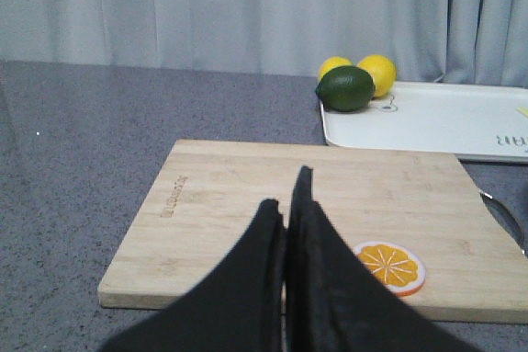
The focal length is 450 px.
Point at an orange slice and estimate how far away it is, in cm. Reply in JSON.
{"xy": [398, 269], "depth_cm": 34.4}
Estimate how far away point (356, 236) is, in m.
0.39
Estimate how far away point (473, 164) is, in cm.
55.4
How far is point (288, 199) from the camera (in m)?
0.43
